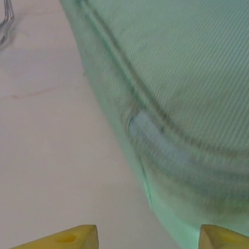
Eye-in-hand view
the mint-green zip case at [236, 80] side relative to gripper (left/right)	right
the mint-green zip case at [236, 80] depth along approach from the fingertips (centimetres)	3.0
